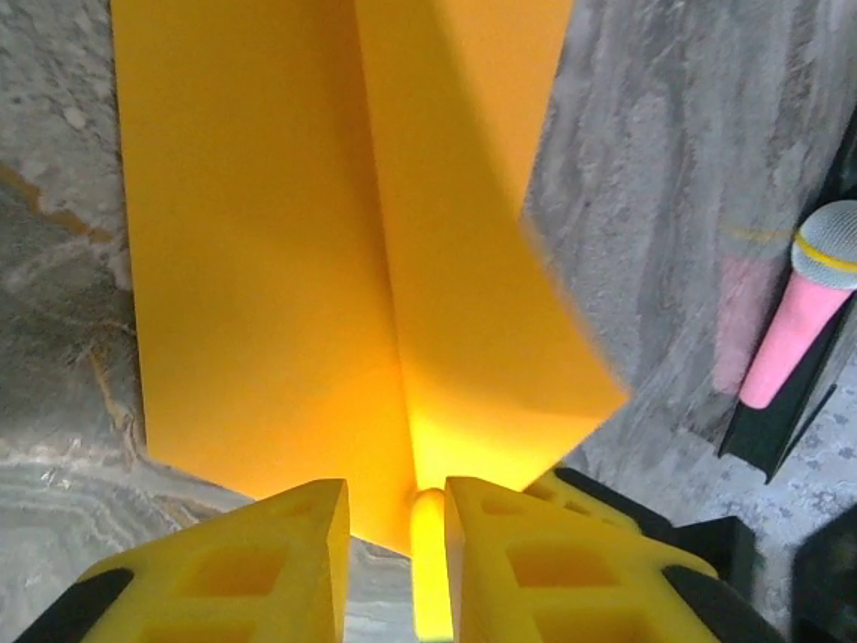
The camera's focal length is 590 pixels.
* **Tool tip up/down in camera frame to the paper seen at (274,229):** Up
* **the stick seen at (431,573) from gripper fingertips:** 7.8 cm
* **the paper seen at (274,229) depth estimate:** 10.3 cm
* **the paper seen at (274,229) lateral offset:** Left by 2.1 cm
